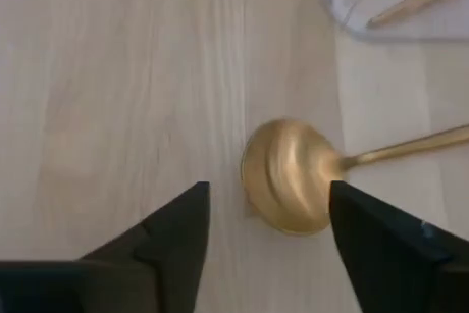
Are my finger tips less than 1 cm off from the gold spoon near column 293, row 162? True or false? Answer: false
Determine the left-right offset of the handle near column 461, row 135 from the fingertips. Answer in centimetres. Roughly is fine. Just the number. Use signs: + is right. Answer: 10
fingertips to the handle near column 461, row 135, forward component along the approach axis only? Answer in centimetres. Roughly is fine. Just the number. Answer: 6
